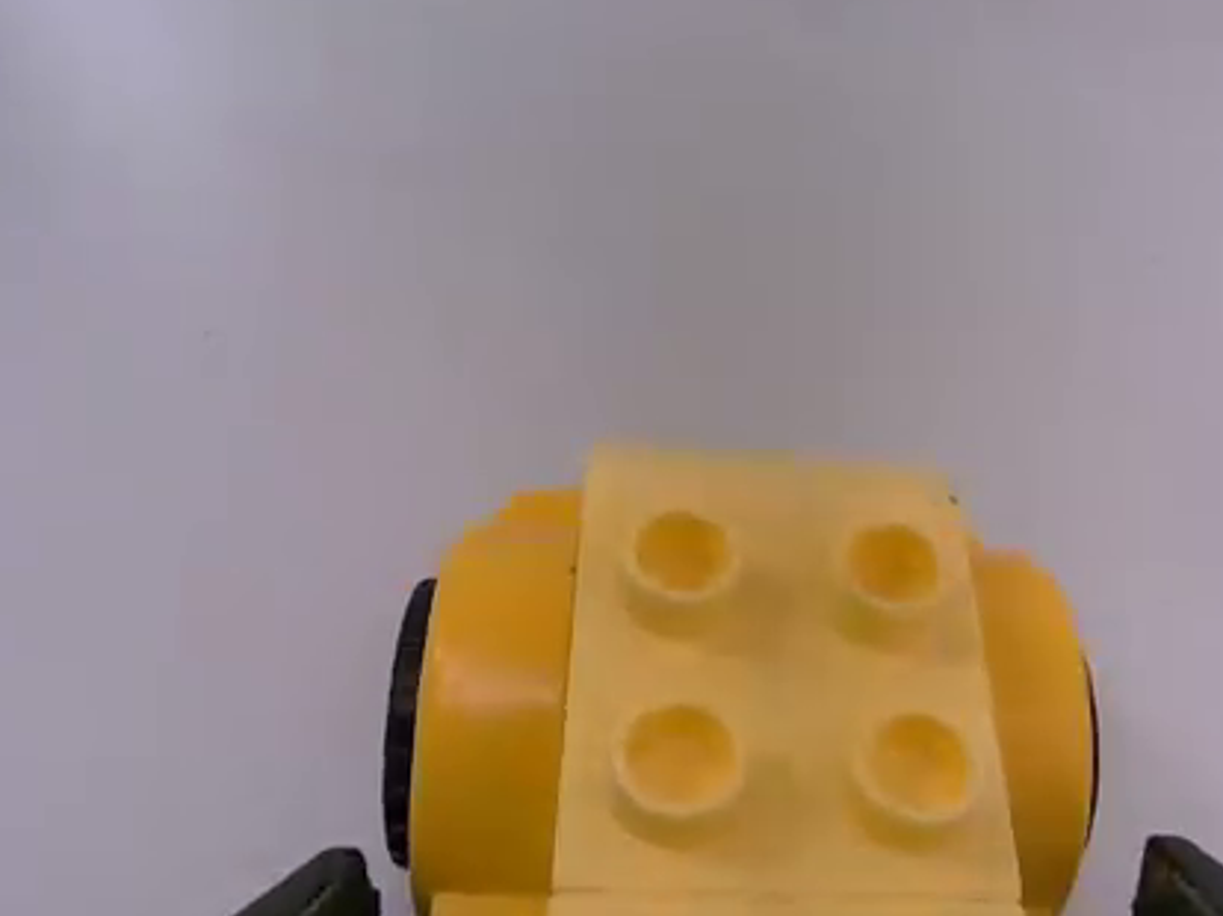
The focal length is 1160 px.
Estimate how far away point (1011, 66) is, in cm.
22.0
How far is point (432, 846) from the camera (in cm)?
8.2
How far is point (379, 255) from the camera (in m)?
0.166
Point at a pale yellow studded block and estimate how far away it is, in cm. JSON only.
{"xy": [778, 710], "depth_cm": 7.8}
